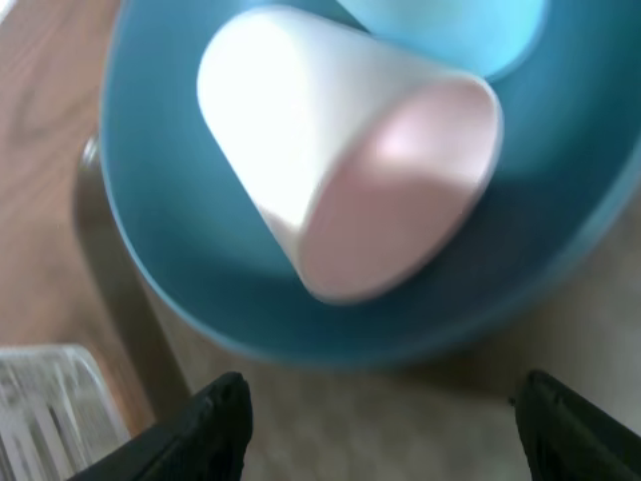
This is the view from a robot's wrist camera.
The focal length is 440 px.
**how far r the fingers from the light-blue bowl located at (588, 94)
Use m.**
0.111 m

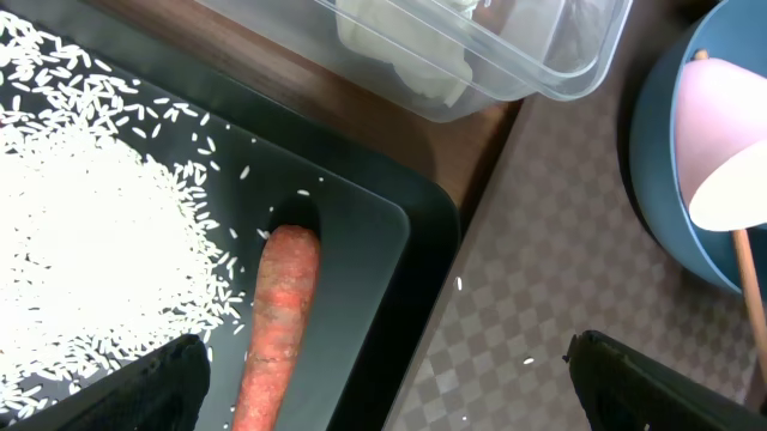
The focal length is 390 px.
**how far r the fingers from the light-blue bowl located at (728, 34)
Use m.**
0.338 m

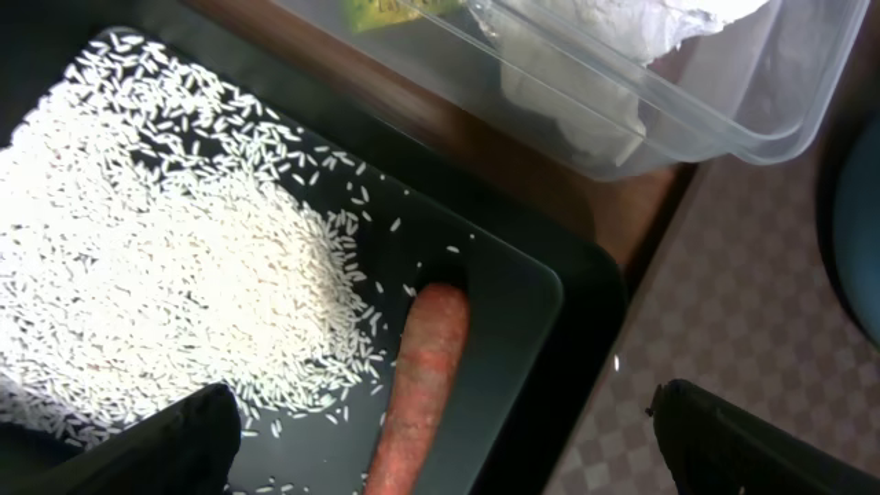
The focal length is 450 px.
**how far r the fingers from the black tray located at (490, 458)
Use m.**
0.136 m

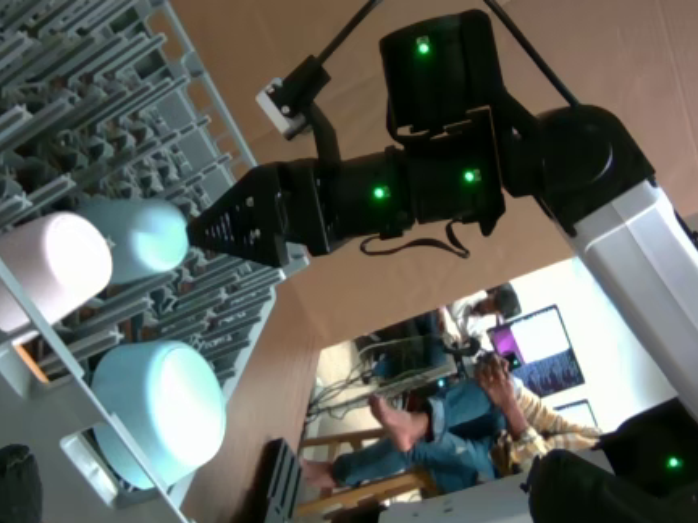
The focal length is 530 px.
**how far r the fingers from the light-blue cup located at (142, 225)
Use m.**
0.343 m

